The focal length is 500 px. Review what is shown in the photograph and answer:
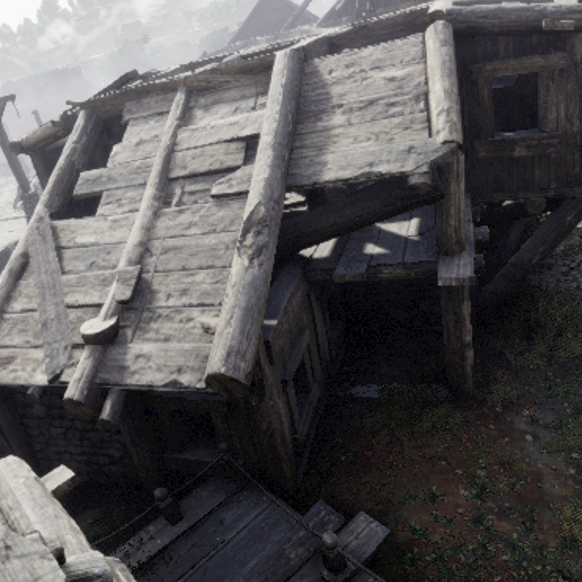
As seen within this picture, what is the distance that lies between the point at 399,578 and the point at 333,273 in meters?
4.42

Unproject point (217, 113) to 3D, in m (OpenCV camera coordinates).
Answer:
(-1.34, -3.12, 8.98)

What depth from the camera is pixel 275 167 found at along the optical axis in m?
7.33

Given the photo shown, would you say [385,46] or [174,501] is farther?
[385,46]

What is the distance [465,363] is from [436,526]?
276 cm

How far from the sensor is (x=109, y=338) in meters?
6.81

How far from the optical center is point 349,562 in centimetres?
608

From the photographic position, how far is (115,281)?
24.2ft

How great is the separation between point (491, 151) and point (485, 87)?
1.05 meters

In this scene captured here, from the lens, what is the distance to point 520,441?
7.87m

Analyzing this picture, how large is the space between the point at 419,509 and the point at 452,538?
0.60 metres

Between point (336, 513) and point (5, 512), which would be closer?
point (5, 512)

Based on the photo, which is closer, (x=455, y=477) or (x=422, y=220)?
(x=455, y=477)

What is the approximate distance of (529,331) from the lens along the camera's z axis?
10.2 meters

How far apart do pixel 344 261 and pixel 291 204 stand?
2.77 m

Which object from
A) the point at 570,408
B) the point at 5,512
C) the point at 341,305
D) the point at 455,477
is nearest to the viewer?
the point at 5,512

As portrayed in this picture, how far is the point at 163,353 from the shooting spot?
644 cm

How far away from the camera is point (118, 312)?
7080mm

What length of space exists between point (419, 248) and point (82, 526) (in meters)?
7.10

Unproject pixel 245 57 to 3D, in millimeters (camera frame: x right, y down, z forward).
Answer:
(-1064, -5217, 11479)

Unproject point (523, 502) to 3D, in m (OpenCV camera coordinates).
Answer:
(3.14, 2.90, 6.95)

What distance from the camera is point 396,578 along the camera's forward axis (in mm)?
6263

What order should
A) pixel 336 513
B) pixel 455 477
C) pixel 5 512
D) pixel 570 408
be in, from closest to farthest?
pixel 5 512 < pixel 336 513 < pixel 455 477 < pixel 570 408
